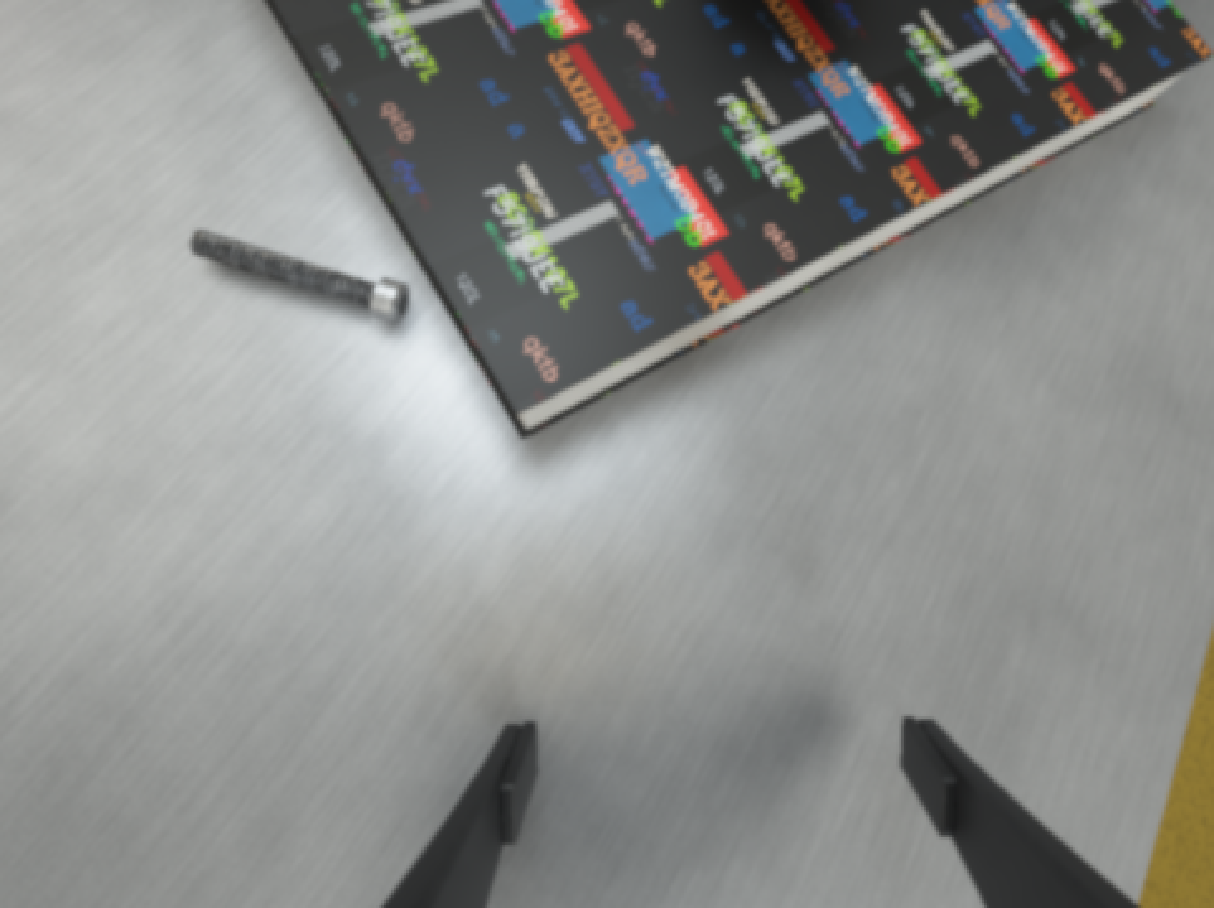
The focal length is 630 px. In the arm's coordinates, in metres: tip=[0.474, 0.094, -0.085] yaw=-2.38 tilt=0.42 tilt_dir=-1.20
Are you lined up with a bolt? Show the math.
Bolt: at (306, 276)
Where the gripper would land: (704, 731)
Error right in the image: about -0.086 m
Error up in the image: about 0.093 m
Image right, in the arm's axes = (cos(yaw), sin(yaw)) = (cos(-2.38), sin(-2.38)) = (-0.724, -0.690)
Image up, in the arm's axes = (-sin(yaw), cos(yaw)) = (0.690, -0.724)
Move = error right * image right + error up * image up = -0.086 * (-0.724, -0.690) + 0.093 * (0.690, -0.724) = (0.126, -0.008) m
New position = tip + move = (0.474, 0.094) + (0.126, -0.008) = (0.600, 0.086) m
Distance to move = sqrt(0.126^2 + (-0.008)^2) = 0.126 m
Lined up (within 0.02 m)? 0.126 >= 0.02, so no
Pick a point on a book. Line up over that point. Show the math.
Book: at (660, 76)
Where the gripper would land: (704, 731)
Error right in the image: about -0.013 m
Error up in the image: about 0.146 m
Image right, in the arm's axes = (cos(yaw), sin(yaw)) = (cos(-2.38), sin(-2.38)) = (-0.724, -0.690)
Image up, in the arm's axes = (-sin(yaw), cos(yaw)) = (0.690, -0.724)
Move = error right * image right + error up * image up = -0.013 * (-0.724, -0.690) + 0.146 * (0.690, -0.724) = (0.110, -0.097) m
New position = tip + move = (0.474, 0.094) + (0.110, -0.097) = (0.584, -0.003) m
Distance to move = sqrt(0.110^2 + (-0.097)^2) = 0.147 m
Lined up to begin with (within 0.02 m)? 0.147 >= 0.02, so no
